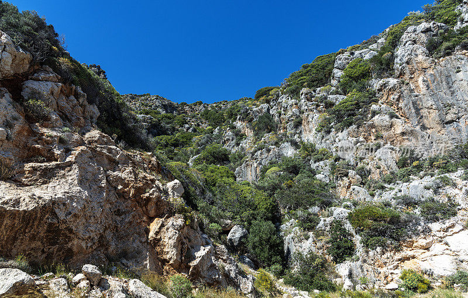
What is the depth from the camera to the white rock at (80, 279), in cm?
519.5
